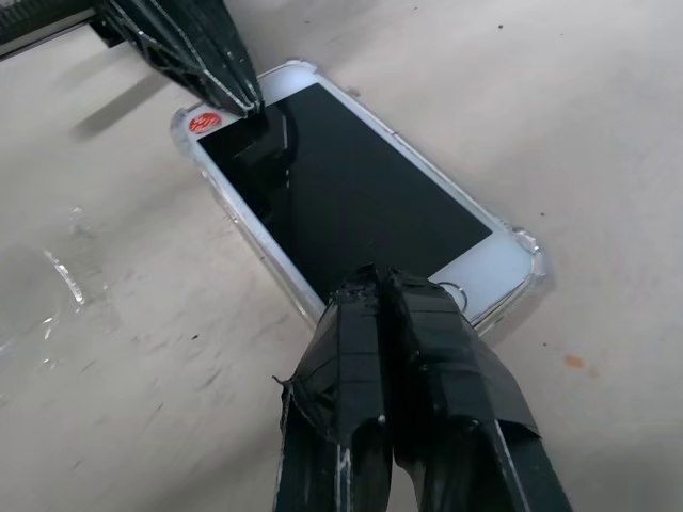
The estimated depth of the point at (170, 440) from the camera is 9.7 cm.
The range from the camera to the point at (271, 326) is 10.6 cm.
The scene depth at the point at (599, 115) is 12.2 cm.
